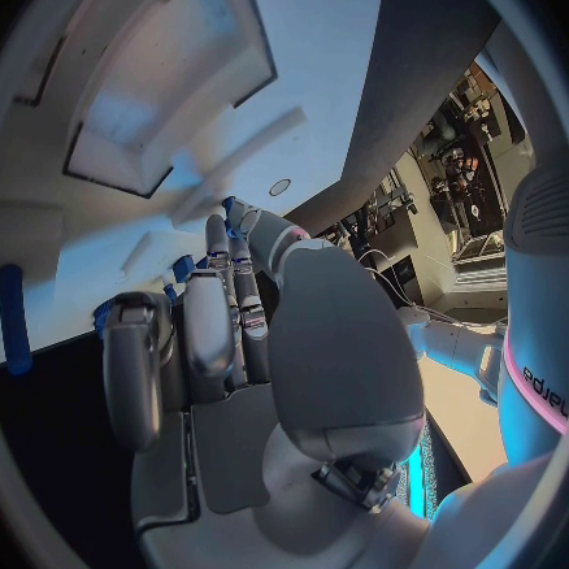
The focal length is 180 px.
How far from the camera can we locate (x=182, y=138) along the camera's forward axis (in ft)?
0.16

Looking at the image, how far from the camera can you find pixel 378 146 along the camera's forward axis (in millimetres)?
190

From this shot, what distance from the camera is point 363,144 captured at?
170 mm

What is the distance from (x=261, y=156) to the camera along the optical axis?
103 mm

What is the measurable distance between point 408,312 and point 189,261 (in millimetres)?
506

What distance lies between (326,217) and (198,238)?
37.6 centimetres

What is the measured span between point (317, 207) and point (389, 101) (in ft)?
0.69

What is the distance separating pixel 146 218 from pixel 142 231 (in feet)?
0.04

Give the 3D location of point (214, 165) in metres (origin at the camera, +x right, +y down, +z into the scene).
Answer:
(-0.042, -0.058, 0.091)

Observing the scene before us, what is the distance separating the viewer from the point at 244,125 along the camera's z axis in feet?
0.25

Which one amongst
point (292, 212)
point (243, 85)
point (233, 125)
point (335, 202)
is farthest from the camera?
point (335, 202)

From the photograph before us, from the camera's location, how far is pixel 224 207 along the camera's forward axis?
0.415 ft

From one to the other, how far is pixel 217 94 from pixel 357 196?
46.2cm

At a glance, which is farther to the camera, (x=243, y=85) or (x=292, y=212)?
(x=292, y=212)

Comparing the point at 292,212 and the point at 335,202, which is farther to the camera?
the point at 335,202

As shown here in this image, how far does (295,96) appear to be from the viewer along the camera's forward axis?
7.5cm

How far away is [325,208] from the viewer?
14.03 inches

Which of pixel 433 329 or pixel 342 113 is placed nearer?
pixel 342 113

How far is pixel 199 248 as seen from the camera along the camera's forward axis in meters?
0.17

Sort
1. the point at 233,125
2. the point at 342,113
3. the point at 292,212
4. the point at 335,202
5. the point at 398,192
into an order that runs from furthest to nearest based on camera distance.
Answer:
the point at 398,192 → the point at 335,202 → the point at 292,212 → the point at 342,113 → the point at 233,125

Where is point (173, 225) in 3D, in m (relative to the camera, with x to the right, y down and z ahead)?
(-0.084, -0.036, 0.114)

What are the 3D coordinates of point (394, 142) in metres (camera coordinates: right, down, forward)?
(0.164, -0.167, 0.196)
